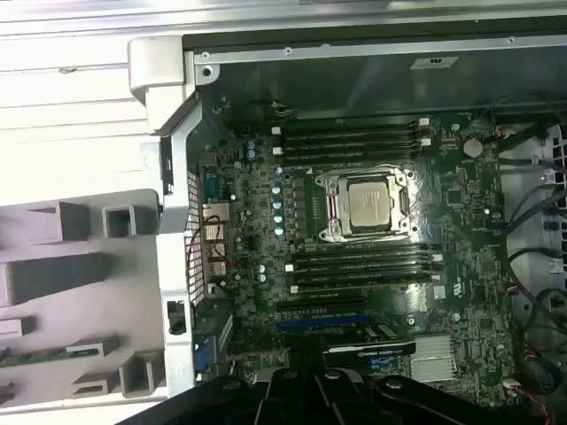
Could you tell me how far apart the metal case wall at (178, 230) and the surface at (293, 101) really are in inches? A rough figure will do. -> Approximately 7 in.
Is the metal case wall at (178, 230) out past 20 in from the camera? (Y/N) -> N
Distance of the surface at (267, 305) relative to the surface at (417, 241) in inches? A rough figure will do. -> Roughly 7 in in a straight line.
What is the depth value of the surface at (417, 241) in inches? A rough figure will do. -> I'd estimate 14 in.
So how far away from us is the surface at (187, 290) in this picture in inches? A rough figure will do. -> About 8 in.
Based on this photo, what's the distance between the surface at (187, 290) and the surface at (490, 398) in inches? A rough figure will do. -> Straight line: 13 in.
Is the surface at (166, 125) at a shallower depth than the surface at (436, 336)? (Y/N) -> Y
